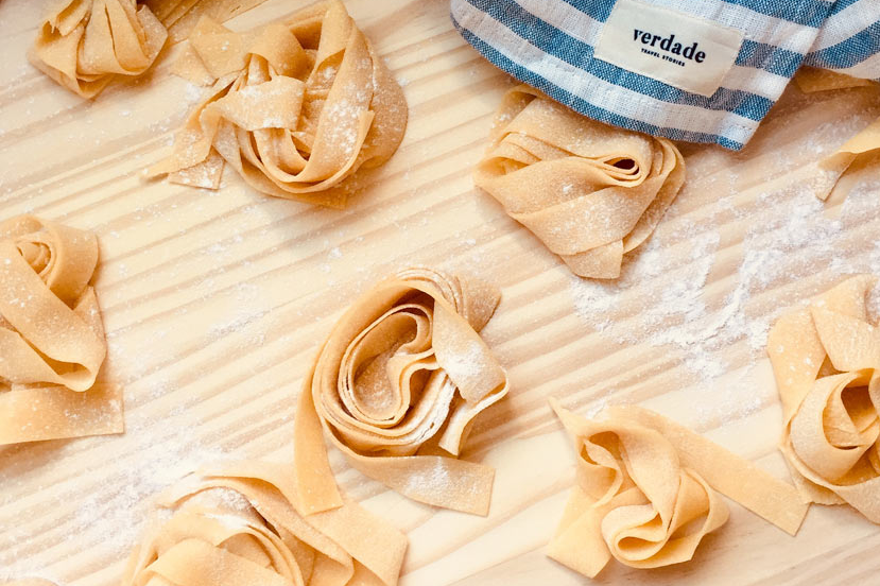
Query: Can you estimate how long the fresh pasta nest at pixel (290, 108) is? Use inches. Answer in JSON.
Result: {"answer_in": 3.4}
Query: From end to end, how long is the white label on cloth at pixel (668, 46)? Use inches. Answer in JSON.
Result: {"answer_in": 1.7}
